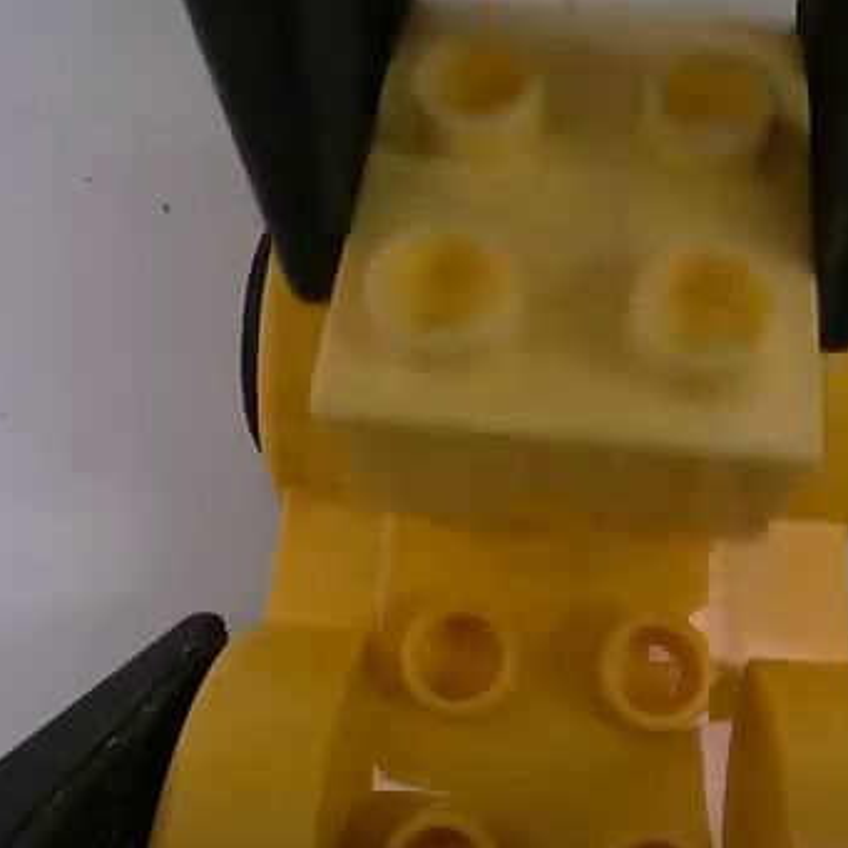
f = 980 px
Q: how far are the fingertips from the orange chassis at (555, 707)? 14 mm
